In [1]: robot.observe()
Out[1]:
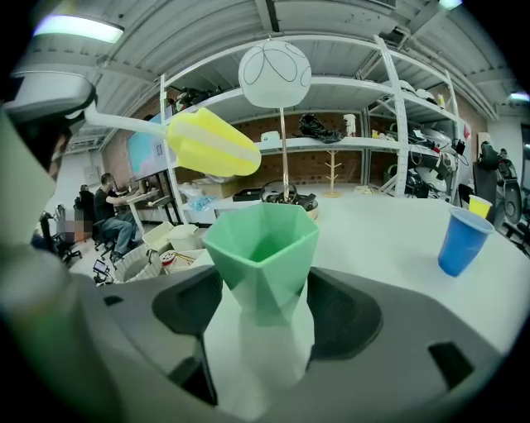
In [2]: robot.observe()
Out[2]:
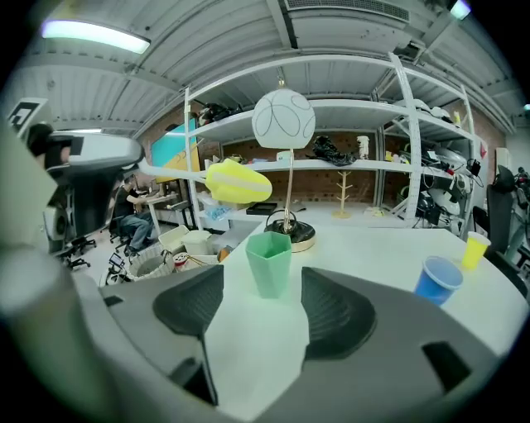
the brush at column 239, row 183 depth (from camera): 14.8 centimeters
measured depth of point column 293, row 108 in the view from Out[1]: 107.1 centimeters
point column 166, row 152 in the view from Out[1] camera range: 94.9 centimeters
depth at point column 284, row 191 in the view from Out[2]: 156.8 centimeters
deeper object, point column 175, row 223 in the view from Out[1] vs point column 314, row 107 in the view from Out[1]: point column 175, row 223 in the view from Out[1]
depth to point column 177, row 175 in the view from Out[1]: 176.2 centimeters
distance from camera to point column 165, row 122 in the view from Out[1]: 84.1 centimeters
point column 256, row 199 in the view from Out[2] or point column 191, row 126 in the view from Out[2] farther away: point column 191, row 126 in the view from Out[2]
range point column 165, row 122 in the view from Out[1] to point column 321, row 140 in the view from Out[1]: 132.9 centimeters
